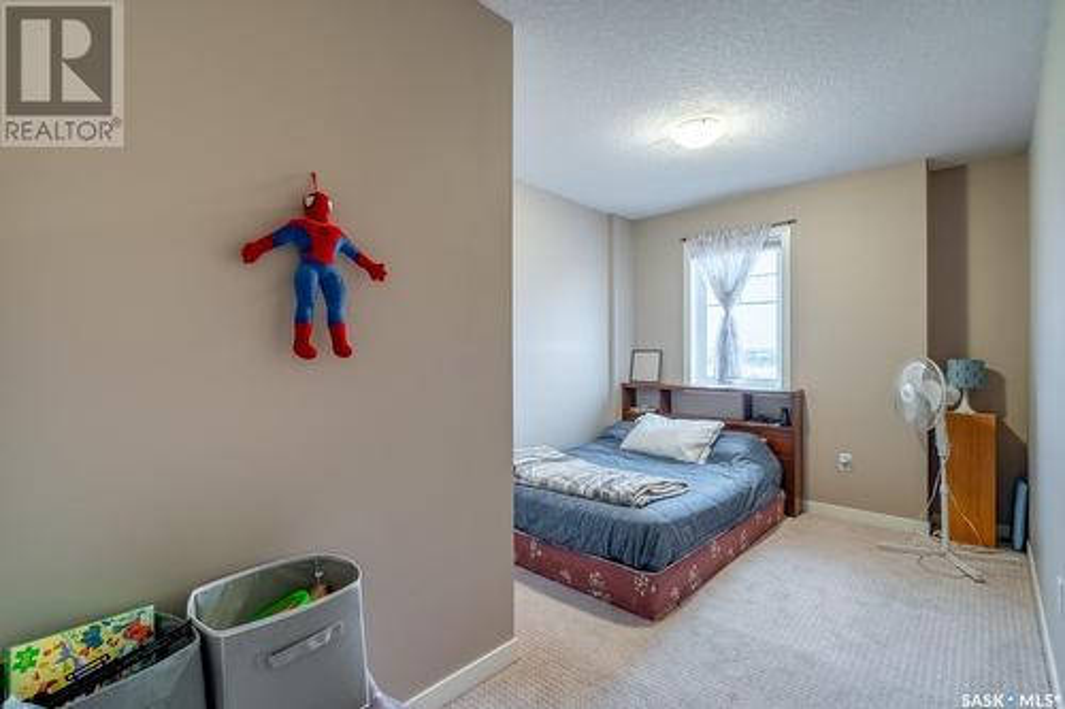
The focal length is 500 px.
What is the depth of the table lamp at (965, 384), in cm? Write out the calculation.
Edges: (966, 357), (966, 413)
True size: about 36.4 cm
Size in the image = 413 - 357 = 56 px
Distance = focal length * true size / size in the image = 500 * 36.4 / 56 = 325.0 cm
